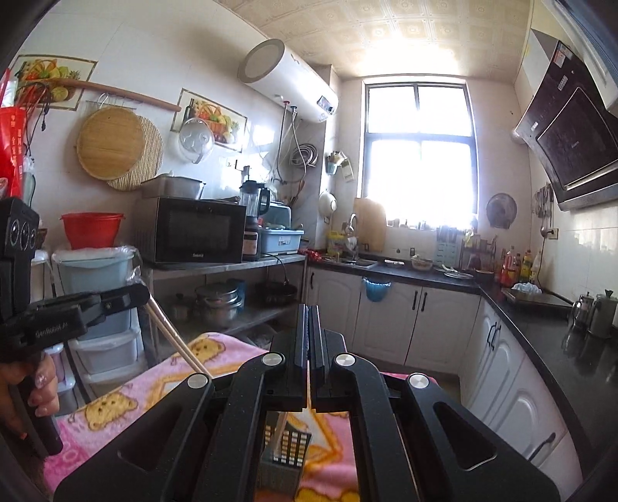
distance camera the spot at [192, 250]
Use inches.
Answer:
Approximately 34.9 inches.
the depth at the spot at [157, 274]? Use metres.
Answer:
The depth is 0.773 metres.
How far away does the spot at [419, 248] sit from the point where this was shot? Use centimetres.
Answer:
It's about 187.4 centimetres away.
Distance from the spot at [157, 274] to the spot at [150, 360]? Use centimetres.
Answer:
41.0 centimetres
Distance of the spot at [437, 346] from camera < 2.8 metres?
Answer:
yes
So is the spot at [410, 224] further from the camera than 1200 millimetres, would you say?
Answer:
yes
